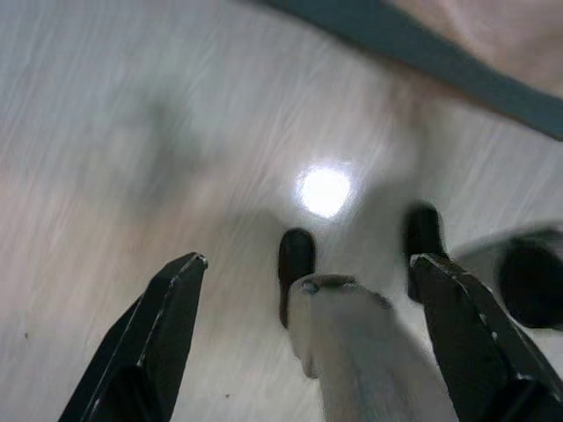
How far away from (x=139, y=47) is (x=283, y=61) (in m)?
0.24

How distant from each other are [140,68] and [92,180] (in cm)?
20.1

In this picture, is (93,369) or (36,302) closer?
(93,369)

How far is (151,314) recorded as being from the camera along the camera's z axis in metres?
0.08

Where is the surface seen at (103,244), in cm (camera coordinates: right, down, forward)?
(-30.5, 5.8, 59.6)

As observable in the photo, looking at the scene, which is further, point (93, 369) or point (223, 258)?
point (223, 258)

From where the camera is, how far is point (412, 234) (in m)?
0.65

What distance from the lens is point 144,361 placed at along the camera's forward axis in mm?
68

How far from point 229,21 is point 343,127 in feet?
0.85

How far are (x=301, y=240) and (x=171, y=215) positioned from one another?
0.23m

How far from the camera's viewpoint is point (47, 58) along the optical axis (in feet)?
1.87

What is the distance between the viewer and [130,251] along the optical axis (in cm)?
60.1

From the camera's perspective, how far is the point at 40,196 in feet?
1.91

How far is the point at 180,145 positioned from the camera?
1.964 ft

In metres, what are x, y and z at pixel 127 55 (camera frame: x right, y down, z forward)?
(-0.258, -0.253, 0.581)

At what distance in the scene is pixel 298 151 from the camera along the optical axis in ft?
2.02

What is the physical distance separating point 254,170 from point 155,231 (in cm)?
19.7

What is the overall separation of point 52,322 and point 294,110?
0.54 meters

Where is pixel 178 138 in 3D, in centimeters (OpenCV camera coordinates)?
(-18.0, -12.0, 59.7)

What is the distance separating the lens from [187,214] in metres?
0.61
